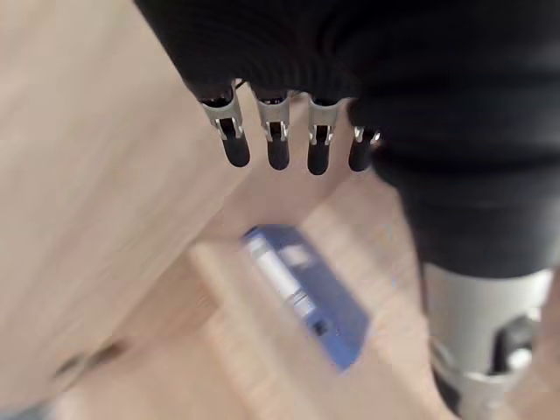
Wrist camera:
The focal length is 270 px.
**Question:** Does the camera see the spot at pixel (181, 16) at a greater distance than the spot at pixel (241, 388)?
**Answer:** No.

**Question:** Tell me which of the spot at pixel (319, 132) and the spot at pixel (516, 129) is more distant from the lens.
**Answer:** The spot at pixel (319, 132).

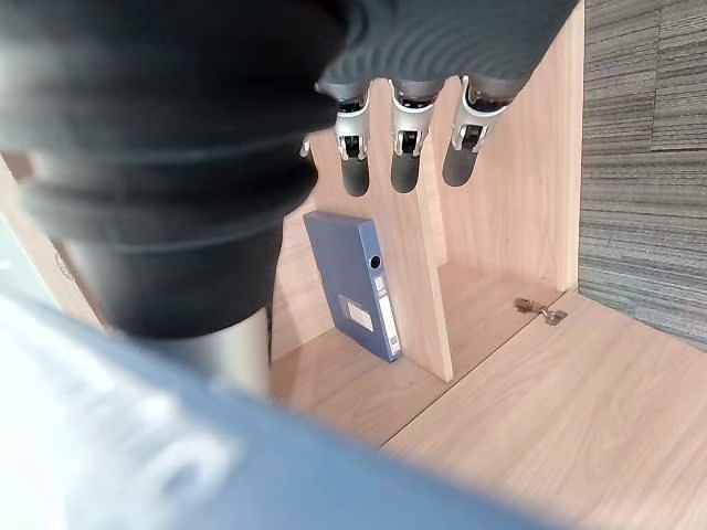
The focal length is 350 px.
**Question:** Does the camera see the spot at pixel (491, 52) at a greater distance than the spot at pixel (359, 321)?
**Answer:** No.

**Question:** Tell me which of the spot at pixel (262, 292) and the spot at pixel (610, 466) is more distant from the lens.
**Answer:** The spot at pixel (610, 466).

